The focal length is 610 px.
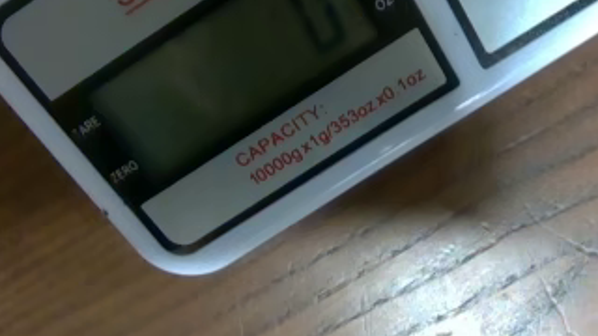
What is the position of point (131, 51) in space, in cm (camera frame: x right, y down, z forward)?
(-3.0, -2.1, 11.7)

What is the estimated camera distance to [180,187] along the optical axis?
0.124 metres

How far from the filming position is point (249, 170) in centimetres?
12.3

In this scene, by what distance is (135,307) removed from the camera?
0.149m

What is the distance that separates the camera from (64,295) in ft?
0.488

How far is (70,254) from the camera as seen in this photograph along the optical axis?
14.7 cm

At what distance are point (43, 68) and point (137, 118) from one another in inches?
0.71

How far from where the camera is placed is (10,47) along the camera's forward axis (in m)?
0.116

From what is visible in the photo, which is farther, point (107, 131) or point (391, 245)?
point (391, 245)

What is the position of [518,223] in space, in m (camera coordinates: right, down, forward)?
(0.052, 0.013, 0.139)

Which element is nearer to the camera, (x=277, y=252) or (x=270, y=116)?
(x=270, y=116)

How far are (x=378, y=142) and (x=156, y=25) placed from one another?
0.047m

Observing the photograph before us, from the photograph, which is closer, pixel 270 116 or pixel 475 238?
pixel 270 116

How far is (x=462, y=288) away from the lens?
14.3cm

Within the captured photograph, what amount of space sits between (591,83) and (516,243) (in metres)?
0.041

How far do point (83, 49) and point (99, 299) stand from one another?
6.2 cm

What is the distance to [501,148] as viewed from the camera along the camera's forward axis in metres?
0.136

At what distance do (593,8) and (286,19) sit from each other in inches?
2.36

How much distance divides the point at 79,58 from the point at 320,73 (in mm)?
44

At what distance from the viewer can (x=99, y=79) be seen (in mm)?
118

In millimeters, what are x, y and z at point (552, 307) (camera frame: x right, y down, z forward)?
(63, 35, 143)
